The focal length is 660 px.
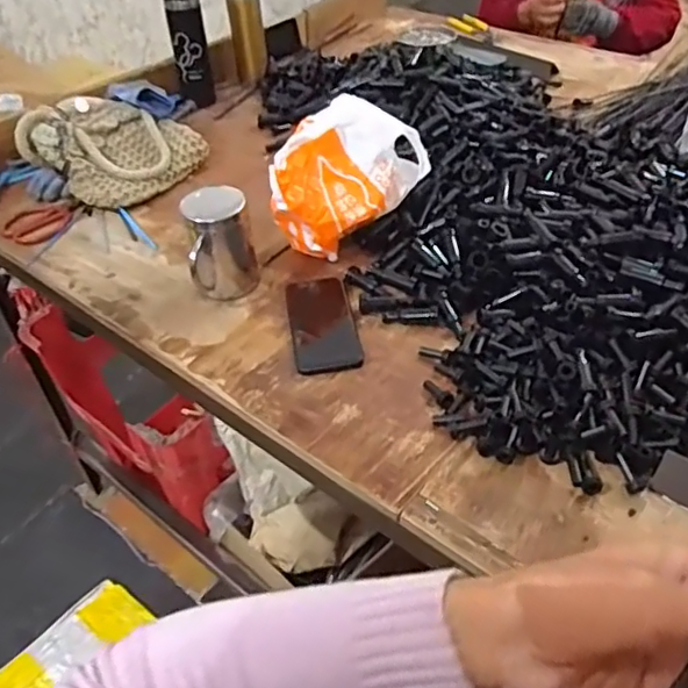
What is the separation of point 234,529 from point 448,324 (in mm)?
641

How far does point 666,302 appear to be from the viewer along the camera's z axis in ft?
2.269

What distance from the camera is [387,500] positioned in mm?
603

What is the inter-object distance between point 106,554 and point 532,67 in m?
1.306

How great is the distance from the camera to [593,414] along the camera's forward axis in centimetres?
62.2

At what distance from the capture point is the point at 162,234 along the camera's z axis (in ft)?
3.113

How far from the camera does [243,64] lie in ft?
4.175

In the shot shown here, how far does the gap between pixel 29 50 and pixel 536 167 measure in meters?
2.168

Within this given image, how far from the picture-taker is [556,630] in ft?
0.924

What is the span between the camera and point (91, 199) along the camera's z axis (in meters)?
0.975

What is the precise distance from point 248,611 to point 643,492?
0.397 metres

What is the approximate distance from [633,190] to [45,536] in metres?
1.300

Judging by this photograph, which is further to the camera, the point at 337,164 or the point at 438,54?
the point at 438,54

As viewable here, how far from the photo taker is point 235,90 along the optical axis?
1289mm

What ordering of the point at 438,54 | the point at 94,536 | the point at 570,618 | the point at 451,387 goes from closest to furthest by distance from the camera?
the point at 570,618 < the point at 451,387 < the point at 438,54 < the point at 94,536

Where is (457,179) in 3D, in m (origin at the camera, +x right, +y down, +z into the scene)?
(0.156, -0.226, 0.907)

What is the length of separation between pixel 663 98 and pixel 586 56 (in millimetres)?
269

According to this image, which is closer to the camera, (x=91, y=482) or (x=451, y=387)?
(x=451, y=387)

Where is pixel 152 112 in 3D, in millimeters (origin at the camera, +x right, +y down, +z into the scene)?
(-305, -370, 1050)

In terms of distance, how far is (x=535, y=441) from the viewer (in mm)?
626

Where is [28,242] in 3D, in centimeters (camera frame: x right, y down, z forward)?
(-45.0, -14.5, 94.0)

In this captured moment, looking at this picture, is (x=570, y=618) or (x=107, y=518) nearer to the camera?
(x=570, y=618)

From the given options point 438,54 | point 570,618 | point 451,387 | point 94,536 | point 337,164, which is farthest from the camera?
point 94,536
